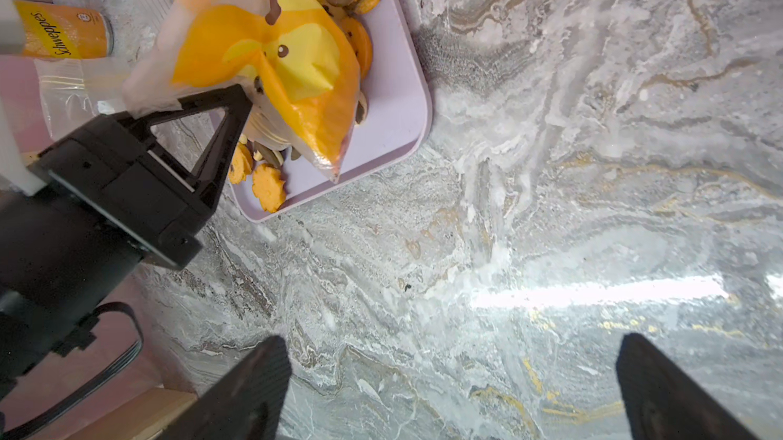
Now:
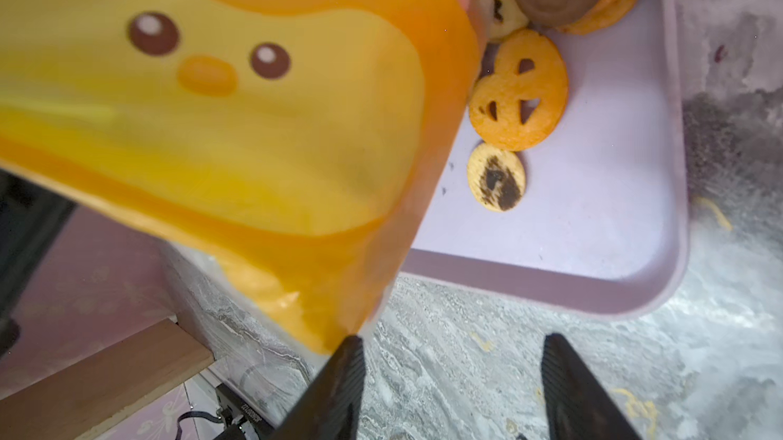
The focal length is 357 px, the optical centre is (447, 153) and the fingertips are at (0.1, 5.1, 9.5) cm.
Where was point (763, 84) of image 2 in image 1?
[438, 11]
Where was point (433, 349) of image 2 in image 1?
[349, 255]
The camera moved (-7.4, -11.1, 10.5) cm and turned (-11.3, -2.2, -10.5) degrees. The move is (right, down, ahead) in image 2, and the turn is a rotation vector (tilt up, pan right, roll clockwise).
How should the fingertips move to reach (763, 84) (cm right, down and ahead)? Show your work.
In image 1: (438, 11)
Lens distortion: small
Corrected for the turn = (438, 11) rotated by (11.3, 2.2, 10.5) degrees = (487, -76)
Disparity in x = 487 - 763 = -276 px
Pixels from centre = 487 - 447 = 40 px
Depth = (focal length · move right - pixels from centre · move ahead) / disparity = (357 · (-7.4) - 40 · 10.5) / (-276) = (-2641.8 - 420) / (-276) = -3061.8 / (-276) = 11.1 cm
Right of the camera = (x - centre x) · depth / focal length = (763 - 447) · 11.1 / 357 = 9.8 cm
Down from the camera = (y - centre y) · depth / focal length = (84 - 153) · 11.1 / 357 = -2.1 cm
From the fingertips = (right, down, depth) - fingertips = (9.8, -2.1, 11.1) - (0.1, 5.1, 9.5) = (9.7, -7.2, 1.6) cm
Between the fingers? no
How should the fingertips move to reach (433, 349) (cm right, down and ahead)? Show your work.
In image 1: (349, 255)
Lens distortion: small
Corrected for the turn = (349, 255) rotated by (11.3, 2.2, 10.5) degrees = (356, 164)
Disparity in y = 164 - 349 = -185 px
Pixels from centre = 164 - 153 = 11 px
Depth = (focal length · move down - pixels from centre · move ahead) / disparity = (357 · (-11.1) - 11 · 10.5) / (-185) = (-3962.7 - 115.5) / (-185) = -4078.2 / (-185) = 22.0 cm
Right of the camera ≈ -0.9 cm
Down from the camera ≈ 11.3 cm
From the fingertips = (right, down, depth) - fingertips = (-0.9, 11.3, 22.0) - (0.1, 5.1, 9.5) = (-1.0, 6.2, 12.5) cm
Between the fingers? no
